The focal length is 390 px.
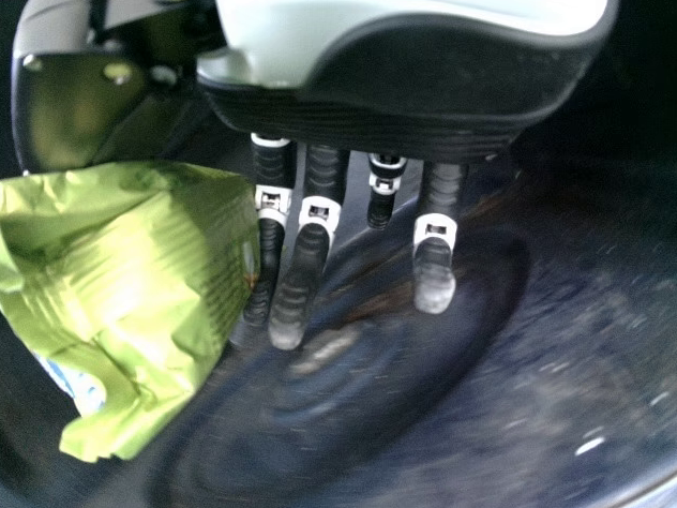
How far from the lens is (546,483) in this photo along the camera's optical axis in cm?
5.4

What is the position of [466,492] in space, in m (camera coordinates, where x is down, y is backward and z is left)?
(0.047, -0.066, -0.024)

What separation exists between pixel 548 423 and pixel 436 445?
0.099 feet

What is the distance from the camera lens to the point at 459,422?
3.55 inches

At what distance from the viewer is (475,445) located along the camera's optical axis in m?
0.078

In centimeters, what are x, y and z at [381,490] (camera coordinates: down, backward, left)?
(5.8, -8.5, -1.0)

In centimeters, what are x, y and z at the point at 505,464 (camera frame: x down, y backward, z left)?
(4.2, -6.6, -3.2)

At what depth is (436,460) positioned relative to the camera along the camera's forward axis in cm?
8.2

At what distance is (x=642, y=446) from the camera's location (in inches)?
1.79

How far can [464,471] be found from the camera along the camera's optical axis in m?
0.072

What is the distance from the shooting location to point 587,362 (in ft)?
0.245

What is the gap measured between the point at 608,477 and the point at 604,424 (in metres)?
0.012

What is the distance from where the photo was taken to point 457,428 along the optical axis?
0.290ft

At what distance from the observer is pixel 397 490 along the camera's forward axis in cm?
8.1
